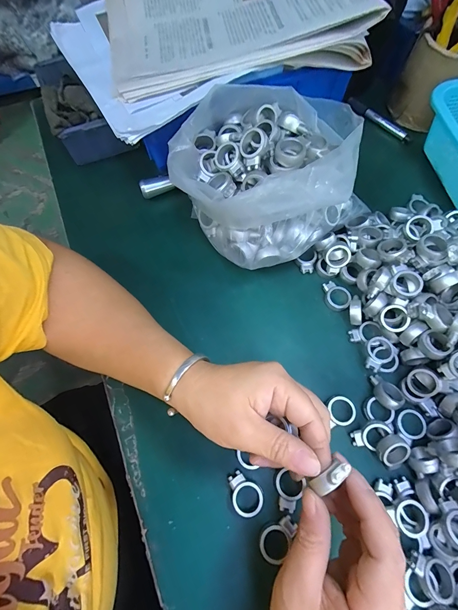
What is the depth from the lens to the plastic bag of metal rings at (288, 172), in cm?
30.8
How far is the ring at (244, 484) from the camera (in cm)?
25.1
